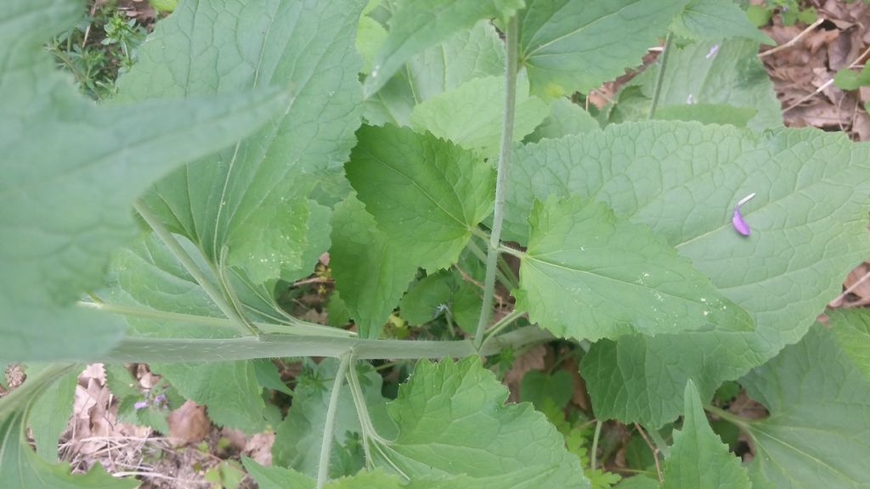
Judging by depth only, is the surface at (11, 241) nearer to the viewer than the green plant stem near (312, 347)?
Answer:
yes
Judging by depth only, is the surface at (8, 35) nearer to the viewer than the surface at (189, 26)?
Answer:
yes
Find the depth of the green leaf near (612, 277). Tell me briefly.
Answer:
It's 12.9 inches away.
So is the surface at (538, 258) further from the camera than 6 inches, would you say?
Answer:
yes
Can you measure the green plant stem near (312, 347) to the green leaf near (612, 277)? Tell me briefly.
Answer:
Best guess: 5.4 inches.
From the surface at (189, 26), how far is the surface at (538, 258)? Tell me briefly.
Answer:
Roughly 6.9 inches.
